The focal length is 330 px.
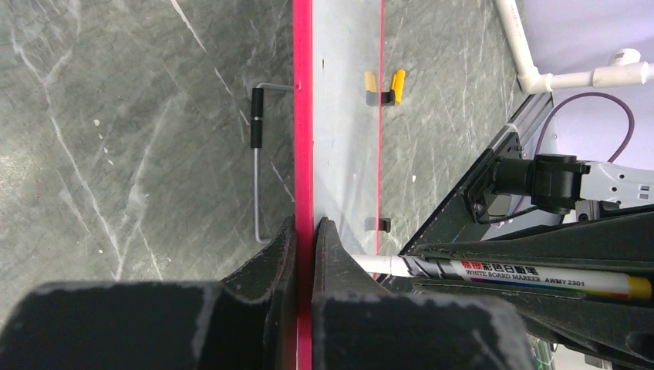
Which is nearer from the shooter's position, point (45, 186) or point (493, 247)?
point (493, 247)

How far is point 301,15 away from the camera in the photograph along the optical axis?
114 mm

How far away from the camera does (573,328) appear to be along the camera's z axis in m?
0.120

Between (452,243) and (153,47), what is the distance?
253 millimetres

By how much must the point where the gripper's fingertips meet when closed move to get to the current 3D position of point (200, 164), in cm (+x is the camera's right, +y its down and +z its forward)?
(-10.2, -3.7, 13.5)

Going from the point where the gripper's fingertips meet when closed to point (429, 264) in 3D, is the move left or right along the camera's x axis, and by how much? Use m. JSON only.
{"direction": "right", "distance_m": 0.054}

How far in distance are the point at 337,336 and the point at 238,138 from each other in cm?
29.0

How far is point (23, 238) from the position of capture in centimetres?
21.9

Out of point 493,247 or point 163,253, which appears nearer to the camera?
point 493,247

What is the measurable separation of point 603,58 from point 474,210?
402 millimetres

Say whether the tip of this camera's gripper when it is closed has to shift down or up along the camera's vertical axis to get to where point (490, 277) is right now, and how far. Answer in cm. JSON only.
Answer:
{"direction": "down", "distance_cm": 2.2}

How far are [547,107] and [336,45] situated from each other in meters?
0.750

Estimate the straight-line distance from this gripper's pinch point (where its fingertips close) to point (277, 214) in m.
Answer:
0.192

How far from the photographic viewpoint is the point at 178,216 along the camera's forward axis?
0.278 meters

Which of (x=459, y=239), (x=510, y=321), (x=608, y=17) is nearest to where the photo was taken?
(x=510, y=321)

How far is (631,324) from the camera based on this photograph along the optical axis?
111mm

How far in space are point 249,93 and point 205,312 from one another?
0.966 feet

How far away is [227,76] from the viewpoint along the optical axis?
29.1 cm

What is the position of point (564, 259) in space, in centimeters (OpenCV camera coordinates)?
(9.2, 2.8, 12.7)

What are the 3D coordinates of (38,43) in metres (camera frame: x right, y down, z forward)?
(-0.186, -0.093, 0.213)

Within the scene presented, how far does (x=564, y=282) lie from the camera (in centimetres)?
13.1

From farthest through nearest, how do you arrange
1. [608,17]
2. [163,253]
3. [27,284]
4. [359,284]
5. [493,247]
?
[608,17] → [163,253] → [27,284] → [493,247] → [359,284]

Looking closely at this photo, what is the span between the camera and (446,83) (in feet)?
1.609

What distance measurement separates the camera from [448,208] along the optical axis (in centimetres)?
52.3

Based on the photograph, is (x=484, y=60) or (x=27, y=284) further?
(x=484, y=60)

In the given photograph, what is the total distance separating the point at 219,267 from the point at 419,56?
364 millimetres

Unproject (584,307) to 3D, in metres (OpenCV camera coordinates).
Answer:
(0.094, 0.044, 0.119)
